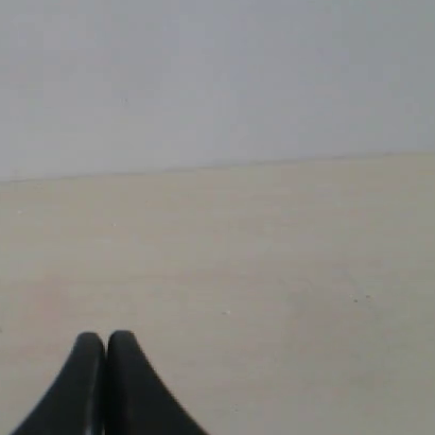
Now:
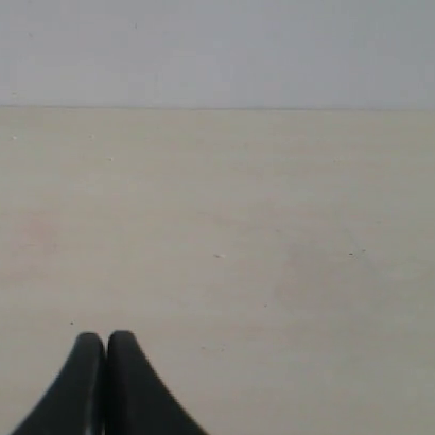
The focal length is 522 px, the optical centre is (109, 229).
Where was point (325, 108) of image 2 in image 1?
[315, 158]
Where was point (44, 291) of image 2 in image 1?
[53, 364]
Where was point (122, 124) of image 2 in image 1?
[121, 190]
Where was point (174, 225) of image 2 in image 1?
[178, 286]
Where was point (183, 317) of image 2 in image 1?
[193, 380]
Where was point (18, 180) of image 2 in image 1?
[23, 254]
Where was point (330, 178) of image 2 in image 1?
[327, 227]
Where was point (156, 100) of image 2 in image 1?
[151, 164]
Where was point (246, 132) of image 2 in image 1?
[241, 187]
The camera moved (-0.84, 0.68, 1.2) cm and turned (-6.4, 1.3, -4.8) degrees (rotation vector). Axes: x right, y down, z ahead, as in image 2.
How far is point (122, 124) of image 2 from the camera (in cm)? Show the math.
Match in image 1: (121, 190)
Lens distortion: small
Corrected for the turn = (121, 190) rotated by (6.4, -1.3, 4.8) degrees = (115, 131)
Shift in x = 115 - 122 = -7 px, too small to triangulate
Depth: about 63.4 cm
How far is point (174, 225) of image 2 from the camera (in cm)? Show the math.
Match in image 1: (178, 286)
Lens distortion: small
Corrected for the turn = (178, 286) rotated by (6.4, -1.3, 4.8) degrees = (163, 232)
Shift in x = 163 - 174 = -11 px
Pixels from centre = 163 - 109 = 54 px
Depth = (focal length * move right - pixels from centre * move ahead) / shift = (522 * (-0.84) - 54 * 1.2) / (-11) = (-438.48 - 64.8) / (-11) = -503.28 / (-11) = 45.8 cm
